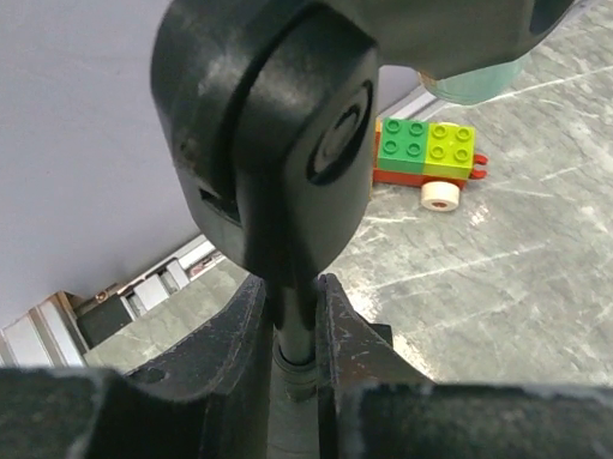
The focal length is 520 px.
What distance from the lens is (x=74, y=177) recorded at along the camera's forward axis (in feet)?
0.948

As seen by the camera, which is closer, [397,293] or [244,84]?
[244,84]

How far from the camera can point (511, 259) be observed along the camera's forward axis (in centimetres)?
36.7

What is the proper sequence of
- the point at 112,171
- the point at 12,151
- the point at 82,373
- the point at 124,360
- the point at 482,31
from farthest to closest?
the point at 124,360 → the point at 112,171 → the point at 12,151 → the point at 482,31 → the point at 82,373

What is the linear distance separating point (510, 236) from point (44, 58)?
0.311 metres

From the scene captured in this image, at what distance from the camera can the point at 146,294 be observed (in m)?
0.399

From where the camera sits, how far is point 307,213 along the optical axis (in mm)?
93

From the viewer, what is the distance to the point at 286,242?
0.318 feet

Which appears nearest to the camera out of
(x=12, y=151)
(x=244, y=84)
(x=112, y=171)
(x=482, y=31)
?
(x=244, y=84)

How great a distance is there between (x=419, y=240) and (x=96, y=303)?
255mm

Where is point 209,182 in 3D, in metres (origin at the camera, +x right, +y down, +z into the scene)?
(-0.016, -0.008, 0.086)

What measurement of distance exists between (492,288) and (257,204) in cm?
31.1

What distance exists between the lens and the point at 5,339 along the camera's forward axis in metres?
0.378

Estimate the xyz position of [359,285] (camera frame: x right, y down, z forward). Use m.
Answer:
(0.038, 0.040, 0.371)

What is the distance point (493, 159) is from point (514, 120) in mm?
39

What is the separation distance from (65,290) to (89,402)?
394 millimetres

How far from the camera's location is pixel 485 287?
362mm

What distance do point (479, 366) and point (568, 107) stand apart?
21.8 cm

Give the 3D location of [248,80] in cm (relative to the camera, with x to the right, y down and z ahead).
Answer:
(-0.8, -2.1, 7.4)

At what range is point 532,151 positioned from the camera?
39.2cm

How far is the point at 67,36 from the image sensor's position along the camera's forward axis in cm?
21.4

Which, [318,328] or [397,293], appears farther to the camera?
[397,293]

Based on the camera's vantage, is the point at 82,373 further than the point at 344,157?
No
